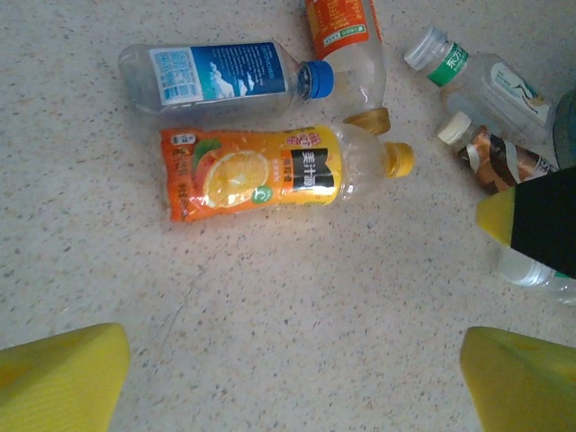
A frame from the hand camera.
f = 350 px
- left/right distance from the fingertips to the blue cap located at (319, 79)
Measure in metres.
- Right 0.021 metres
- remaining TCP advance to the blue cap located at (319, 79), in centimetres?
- Around 24.0 centimetres
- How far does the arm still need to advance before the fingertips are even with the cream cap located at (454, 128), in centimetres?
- Around 28.6 centimetres
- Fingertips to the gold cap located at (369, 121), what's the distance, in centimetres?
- Around 24.3 centimetres
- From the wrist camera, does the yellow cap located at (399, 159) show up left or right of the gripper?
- Right
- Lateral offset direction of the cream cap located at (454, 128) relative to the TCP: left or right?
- Right
